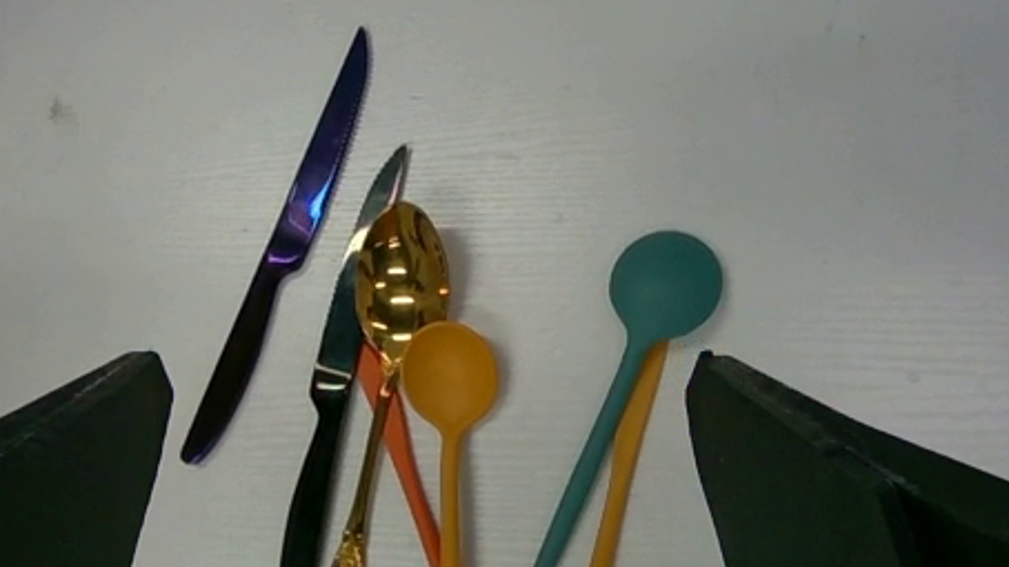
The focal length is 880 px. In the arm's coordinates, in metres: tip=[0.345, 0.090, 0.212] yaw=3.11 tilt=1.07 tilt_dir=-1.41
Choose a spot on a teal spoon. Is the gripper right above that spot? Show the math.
Teal spoon: at (667, 276)
Spot straight below the gripper: (602, 397)
Gap right in the picture ≈ 0.028 m
Gap up in the picture ≈ 0.045 m
Picture right, in the arm's axes = (cos(yaw), sin(yaw)) = (cos(3.11), sin(3.11)) = (-1.000, 0.032)
Picture up, in the arm's axes = (-sin(yaw), cos(yaw)) = (-0.032, -1.000)
Move = gap right × picture right + gap up × picture up = 0.028 × (-1.000, 0.032) + 0.045 × (-0.032, -1.000) = (-0.029, -0.044) m
Target = tip + move = (0.345, 0.090) + (-0.029, -0.044) = (0.316, 0.046) m
Length of the move = √((-0.029)² + (-0.044)²) = 0.053 m
Lined up (within 0.02 m)? 0.053 ≥ 0.02, so no
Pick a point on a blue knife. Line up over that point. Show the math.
Blue knife: at (312, 187)
Spot straight below the gripper: (602, 397)
Gap right in the picture ≈ -0.127 m
Gap up in the picture ≈ 0.095 m
Picture right, in the arm's axes = (cos(yaw), sin(yaw)) = (cos(3.11), sin(3.11)) = (-1.000, 0.032)
Picture up, in the arm's axes = (-sin(yaw), cos(yaw)) = (-0.032, -1.000)
Move = gap right × picture right + gap up × picture up = -0.127 × (-1.000, 0.032) + 0.095 × (-0.032, -1.000) = (0.124, -0.099) m
Target = tip + move = (0.345, 0.090) + (0.124, -0.099) = (0.469, -0.009) m
Length of the move = √(0.124² + (-0.099)²) = 0.159 m
Lined up to begin with (within 0.02 m)? 0.159 ≥ 0.02, so no
